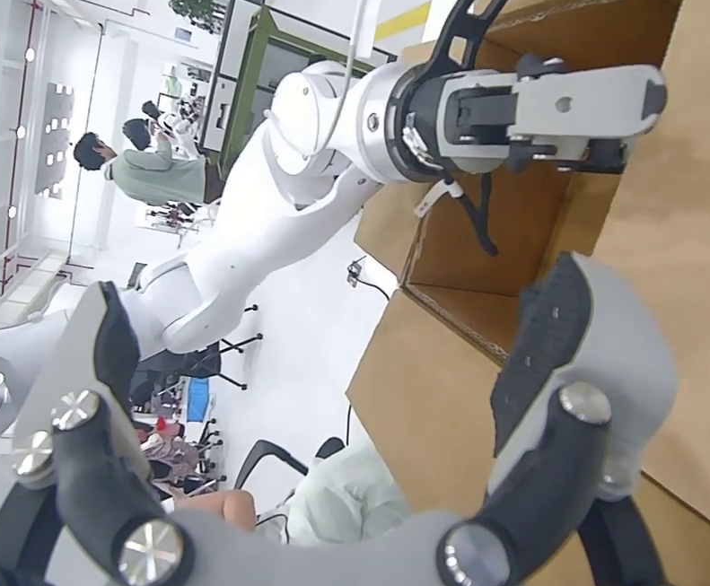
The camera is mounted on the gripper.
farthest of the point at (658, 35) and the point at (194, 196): point at (194, 196)
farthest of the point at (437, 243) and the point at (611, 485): point at (437, 243)
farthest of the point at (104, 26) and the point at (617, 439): point at (104, 26)
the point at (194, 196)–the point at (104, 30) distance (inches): 179
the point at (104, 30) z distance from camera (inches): 206
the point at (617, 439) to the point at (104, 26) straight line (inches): 283
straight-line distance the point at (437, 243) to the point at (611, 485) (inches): 13
